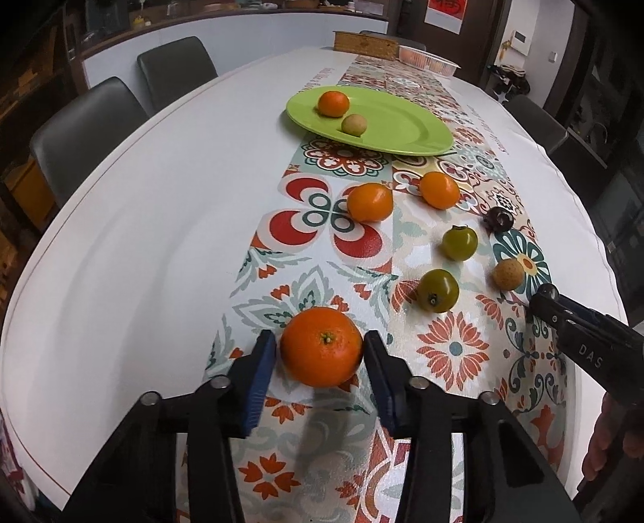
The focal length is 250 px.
1. How much is the distance from the tan fruit seen at x=354, y=124 to the large orange seen at x=322, y=350? Give it in meters.
0.235
2. How far into the scene is the tan fruit seen at x=354, y=124, counting from the camera? Give it in meters.
0.230
3. If I drew a straight line from the point at x=191, y=348 to the green plate seen at x=403, y=129, how long would it be? Give it in meters.
0.333
4. What's the distance to the large orange seen at x=322, y=350 from the camera position? Give it in meters.
0.103
5. Let me know the depth of the point at x=191, y=348. Give it in meters.
0.128
6. how far away is the point at x=141, y=266 from the camera in this shot
Give it in meters.
0.153
